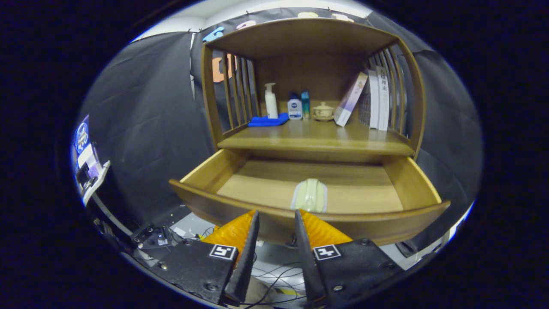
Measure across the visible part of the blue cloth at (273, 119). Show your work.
Actual size: about 16.0 cm
Endpoints: (248, 123), (288, 118)
Size in the image = sqrt((288 - 248)^2 + (123 - 118)^2) = 40 px
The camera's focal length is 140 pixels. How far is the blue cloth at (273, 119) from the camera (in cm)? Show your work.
Distance from the camera = focal length * actual size / size in the image = 140 * 16.0 / 40 = 56.0 cm
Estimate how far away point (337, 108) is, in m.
0.508
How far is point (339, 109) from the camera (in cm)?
48.2
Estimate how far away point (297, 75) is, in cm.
49.8
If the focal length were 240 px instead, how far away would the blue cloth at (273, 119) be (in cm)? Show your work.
Distance from the camera = focal length * actual size / size in the image = 240 * 16.0 / 40 = 96.0 cm
